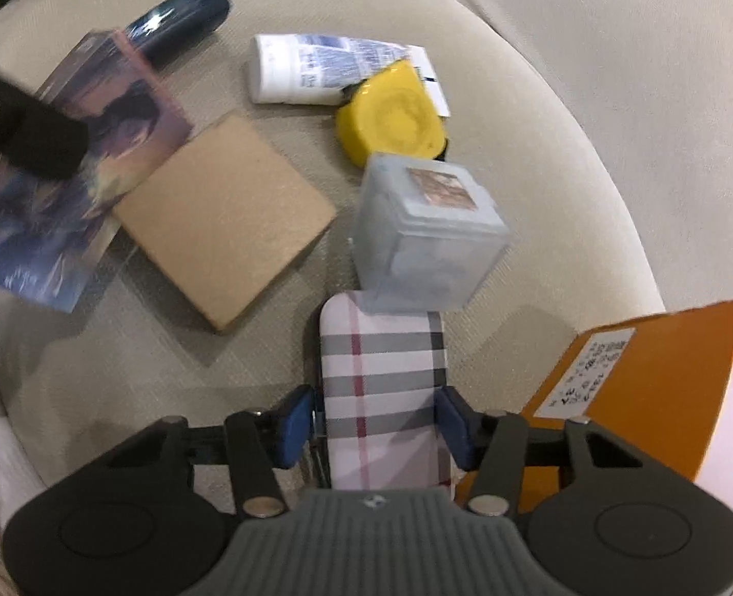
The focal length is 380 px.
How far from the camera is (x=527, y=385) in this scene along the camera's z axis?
22.4 cm

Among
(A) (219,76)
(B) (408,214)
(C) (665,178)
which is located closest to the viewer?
(B) (408,214)

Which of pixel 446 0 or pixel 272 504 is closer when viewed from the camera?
pixel 272 504

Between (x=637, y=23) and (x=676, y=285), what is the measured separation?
0.916 feet

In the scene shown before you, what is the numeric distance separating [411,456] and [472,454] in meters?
0.069

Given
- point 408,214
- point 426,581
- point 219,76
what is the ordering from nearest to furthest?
point 426,581 < point 408,214 < point 219,76

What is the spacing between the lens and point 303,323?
0.589ft

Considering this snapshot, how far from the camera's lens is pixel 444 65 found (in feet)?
0.887

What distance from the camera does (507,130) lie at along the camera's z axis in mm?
278

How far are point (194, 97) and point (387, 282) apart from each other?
15.9cm

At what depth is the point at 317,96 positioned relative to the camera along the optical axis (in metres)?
0.191

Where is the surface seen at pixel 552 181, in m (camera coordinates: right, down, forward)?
(0.155, -0.100, 0.284)

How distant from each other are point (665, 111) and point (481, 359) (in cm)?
30.5

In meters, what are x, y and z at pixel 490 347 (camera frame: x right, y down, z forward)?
(0.075, 0.030, 0.221)

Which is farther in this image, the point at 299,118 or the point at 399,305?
the point at 299,118

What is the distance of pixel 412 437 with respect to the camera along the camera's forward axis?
0.154 meters

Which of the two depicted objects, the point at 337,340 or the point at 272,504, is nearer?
the point at 272,504

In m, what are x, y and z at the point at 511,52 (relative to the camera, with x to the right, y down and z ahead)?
(0.142, -0.251, 0.308)

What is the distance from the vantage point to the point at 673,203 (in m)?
0.283

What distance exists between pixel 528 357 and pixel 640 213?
0.750ft

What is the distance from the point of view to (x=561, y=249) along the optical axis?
0.879 ft

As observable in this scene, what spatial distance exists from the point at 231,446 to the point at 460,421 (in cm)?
6.4

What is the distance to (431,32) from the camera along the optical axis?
0.910ft
